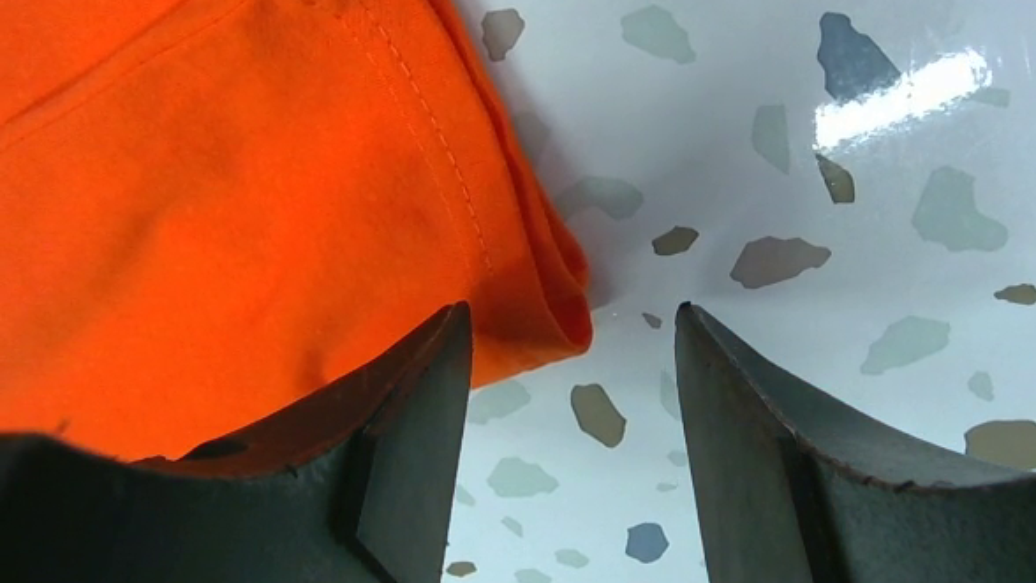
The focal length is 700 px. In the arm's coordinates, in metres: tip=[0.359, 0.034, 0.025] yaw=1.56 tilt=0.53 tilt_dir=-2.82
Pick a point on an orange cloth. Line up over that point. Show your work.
Orange cloth: pixel (259, 154)
Going straight down, the gripper lands at: (579, 304)
Gap right in the picture ≈ -0.074 m
Gap up in the picture ≈ 0.032 m
Picture right, in the arm's axes = (cos(yaw), sin(yaw)) = (cos(1.56), sin(1.56)) = (0.011, 1.000)
Picture up, in the arm's axes = (-sin(yaw), cos(yaw)) = (-1.000, 0.011)
Move = gap right · picture right + gap up · picture up = -0.074 · (0.011, 1.000) + 0.032 · (-1.000, 0.011) = (-0.033, -0.074) m
New position = tip + move = (0.359, 0.034) + (-0.033, -0.074) = (0.326, -0.040) m
Distance to move = √((-0.033)² + (-0.074)²) = 0.081 m
Lined up before moving (within 0.02 m)? 0.081 ≥ 0.02, so no
